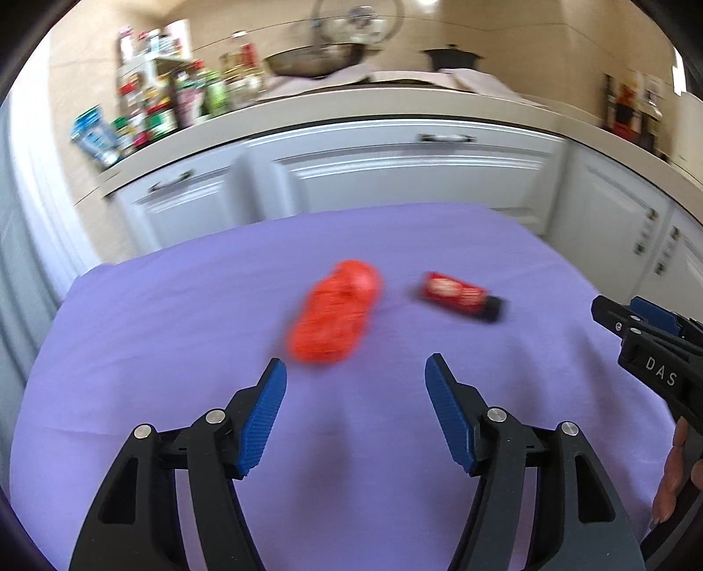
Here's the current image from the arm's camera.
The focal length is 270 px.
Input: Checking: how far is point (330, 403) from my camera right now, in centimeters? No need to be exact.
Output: 16 cm.
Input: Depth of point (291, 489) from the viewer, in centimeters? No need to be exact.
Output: 12 cm.
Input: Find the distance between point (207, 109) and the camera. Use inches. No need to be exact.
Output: 22 in.
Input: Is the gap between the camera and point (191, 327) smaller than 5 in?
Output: No.
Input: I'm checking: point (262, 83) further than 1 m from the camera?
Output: No.
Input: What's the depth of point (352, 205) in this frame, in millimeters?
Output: 545 mm.
